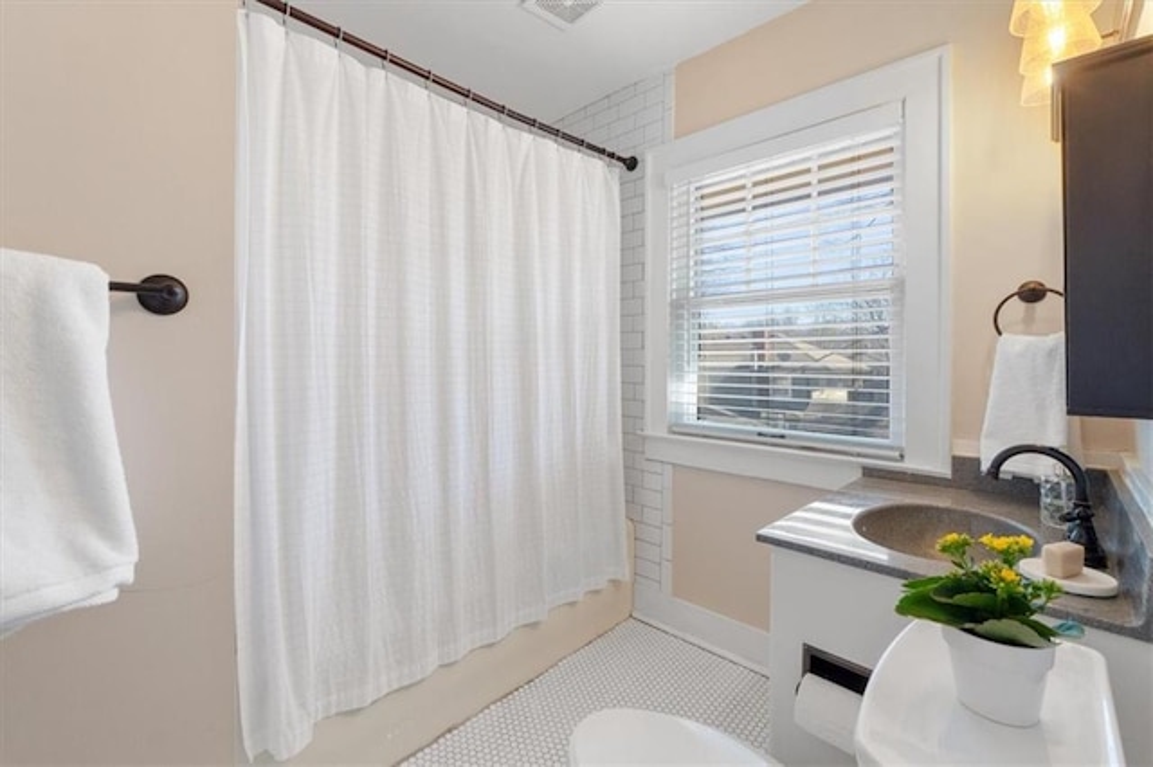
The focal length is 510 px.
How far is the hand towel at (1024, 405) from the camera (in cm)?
134.0
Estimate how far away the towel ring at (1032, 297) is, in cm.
139.5
